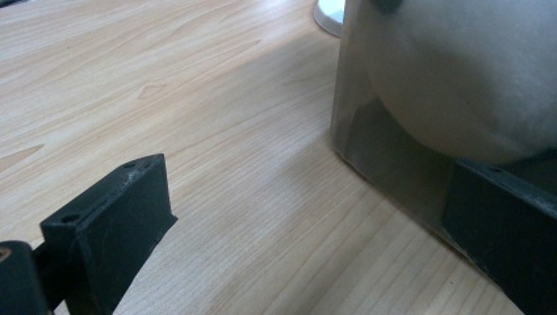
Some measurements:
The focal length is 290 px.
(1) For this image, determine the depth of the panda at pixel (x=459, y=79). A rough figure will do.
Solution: Somewhere near 8 cm.
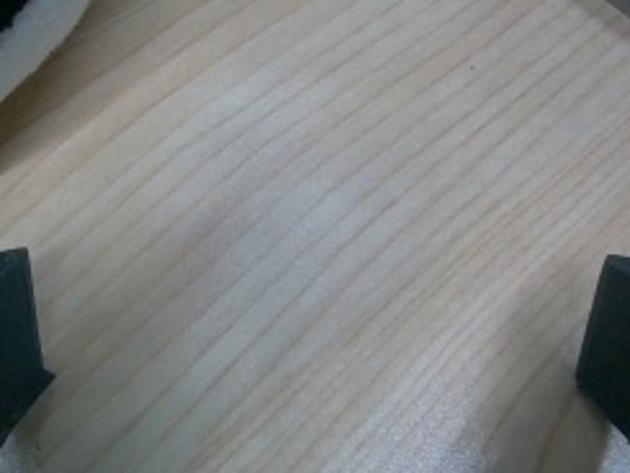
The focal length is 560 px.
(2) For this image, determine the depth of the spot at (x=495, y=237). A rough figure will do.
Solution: Somewhere near 11 cm.
